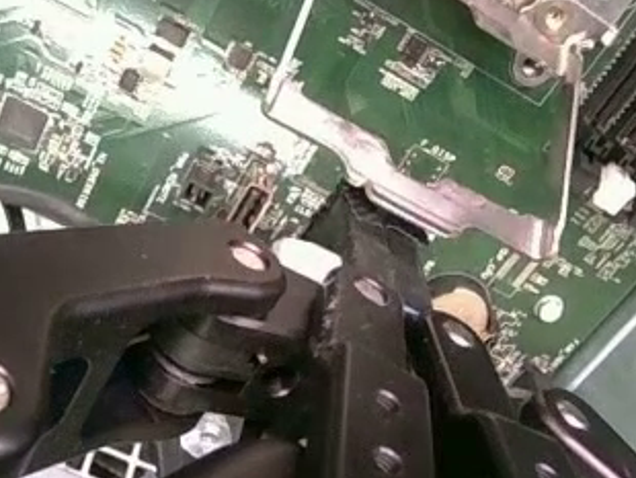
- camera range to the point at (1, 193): 20.3cm.
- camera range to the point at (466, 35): 19.1cm.
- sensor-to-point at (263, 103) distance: 19.5cm.
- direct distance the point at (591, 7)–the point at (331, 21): 5.8cm.
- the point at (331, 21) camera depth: 19.0cm.
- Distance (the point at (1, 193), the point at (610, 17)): 15.1cm.
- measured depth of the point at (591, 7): 18.5cm.
